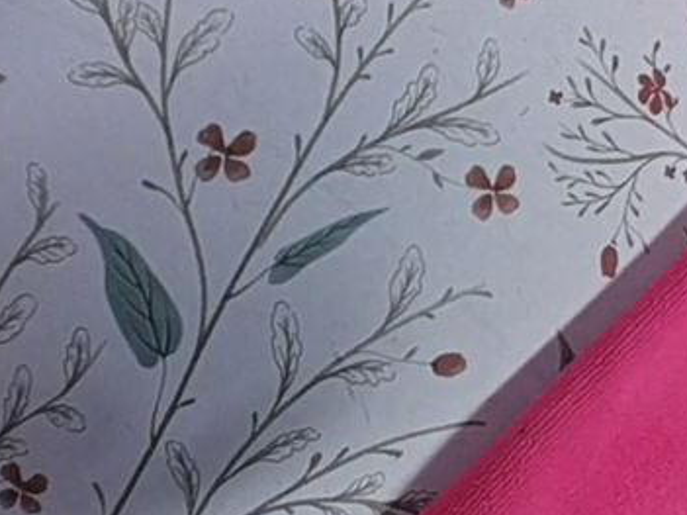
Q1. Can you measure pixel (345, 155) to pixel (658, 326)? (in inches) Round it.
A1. 3 inches

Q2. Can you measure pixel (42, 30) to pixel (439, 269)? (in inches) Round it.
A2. 4 inches

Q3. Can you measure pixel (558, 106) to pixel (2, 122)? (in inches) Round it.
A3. 5 inches

